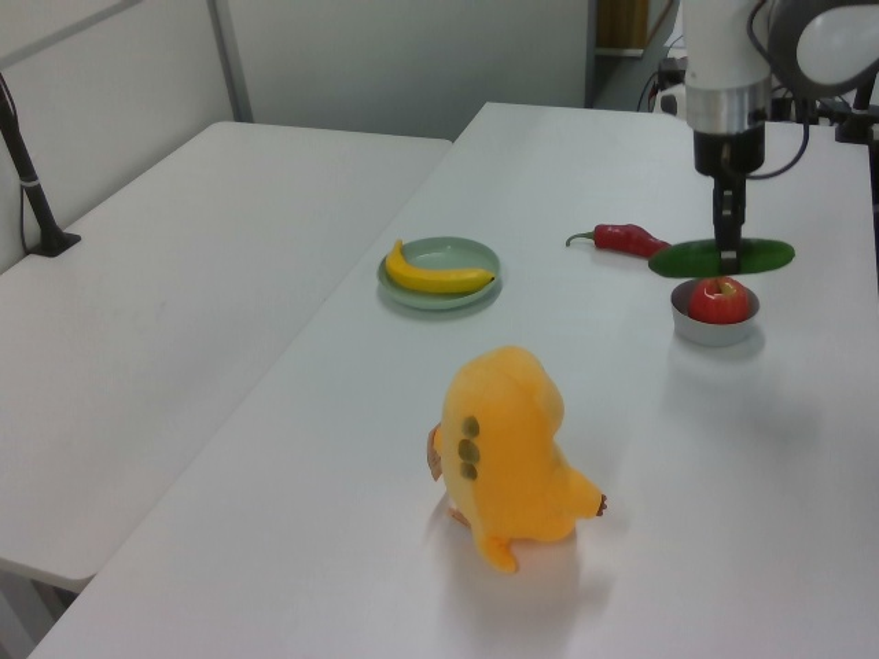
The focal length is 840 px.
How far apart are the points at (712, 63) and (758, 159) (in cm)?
12.6
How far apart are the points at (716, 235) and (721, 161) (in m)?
0.082
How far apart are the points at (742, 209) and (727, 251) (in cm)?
5.3
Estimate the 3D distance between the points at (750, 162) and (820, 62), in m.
0.177
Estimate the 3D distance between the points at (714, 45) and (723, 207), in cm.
17.4
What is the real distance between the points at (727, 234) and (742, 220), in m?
0.035
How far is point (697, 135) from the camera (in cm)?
92.8
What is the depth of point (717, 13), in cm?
82.5
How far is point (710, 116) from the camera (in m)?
0.885
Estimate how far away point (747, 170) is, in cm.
91.7
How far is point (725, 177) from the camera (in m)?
0.922
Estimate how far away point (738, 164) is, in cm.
91.1
